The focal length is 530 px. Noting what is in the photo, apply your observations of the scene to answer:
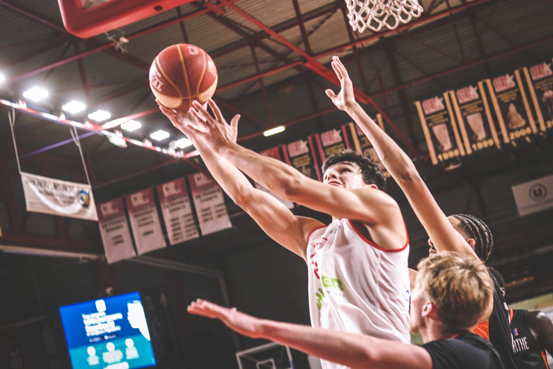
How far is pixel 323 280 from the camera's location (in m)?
2.34

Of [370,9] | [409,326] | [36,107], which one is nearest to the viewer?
[409,326]

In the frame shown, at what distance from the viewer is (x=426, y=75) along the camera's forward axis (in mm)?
13859

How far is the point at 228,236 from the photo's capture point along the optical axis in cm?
1758

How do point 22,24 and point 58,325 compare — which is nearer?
point 22,24

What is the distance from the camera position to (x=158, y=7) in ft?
12.0

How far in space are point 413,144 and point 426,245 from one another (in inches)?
170

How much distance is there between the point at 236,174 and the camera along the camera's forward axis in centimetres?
301

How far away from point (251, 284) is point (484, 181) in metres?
8.18

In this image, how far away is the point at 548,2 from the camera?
500 inches

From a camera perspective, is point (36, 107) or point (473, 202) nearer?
point (36, 107)

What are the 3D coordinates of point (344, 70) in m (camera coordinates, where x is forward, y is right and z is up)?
(2.93, 0.38, 0.63)

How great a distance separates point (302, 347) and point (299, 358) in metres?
15.9

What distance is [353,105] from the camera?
9.13 ft

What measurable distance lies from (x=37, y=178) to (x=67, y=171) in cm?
512

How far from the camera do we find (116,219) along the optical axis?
12648mm

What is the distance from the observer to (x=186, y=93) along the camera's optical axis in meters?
3.91

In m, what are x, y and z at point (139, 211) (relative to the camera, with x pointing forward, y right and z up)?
(12.49, -3.23, -0.64)

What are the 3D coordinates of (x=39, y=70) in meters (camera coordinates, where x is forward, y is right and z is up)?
(8.63, -3.85, 1.84)

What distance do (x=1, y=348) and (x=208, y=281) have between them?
22.2 ft

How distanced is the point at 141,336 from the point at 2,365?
4.25 metres

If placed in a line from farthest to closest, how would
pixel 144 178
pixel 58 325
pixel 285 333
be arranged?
pixel 144 178 → pixel 58 325 → pixel 285 333

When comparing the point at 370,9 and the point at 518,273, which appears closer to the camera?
the point at 370,9
